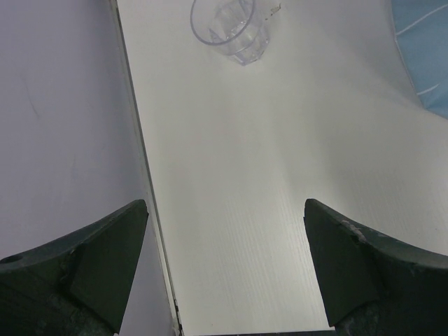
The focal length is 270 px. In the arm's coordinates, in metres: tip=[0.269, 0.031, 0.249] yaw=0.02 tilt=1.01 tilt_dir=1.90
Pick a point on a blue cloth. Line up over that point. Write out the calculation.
Blue cloth: pixel (423, 52)
Spot straight below the gripper: (302, 191)
Gap right in the image ≈ 0.139 m
Gap up in the image ≈ 0.154 m
Image right, in the arm's axes = (cos(yaw), sin(yaw)) = (cos(0.02), sin(0.02)) = (1.000, 0.020)
Image up, in the arm's axes = (-sin(yaw), cos(yaw)) = (-0.020, 1.000)
Move = gap right × image right + gap up × image up = 0.139 × (1.000, 0.020) + 0.154 × (-0.020, 1.000) = (0.136, 0.157) m
New position = tip + move = (0.269, 0.031) + (0.136, 0.157) = (0.405, 0.188) m
Distance to move = √(0.136² + 0.157²) = 0.208 m
Lined up to begin with (within 0.02 m)? 0.208 ≥ 0.02, so no
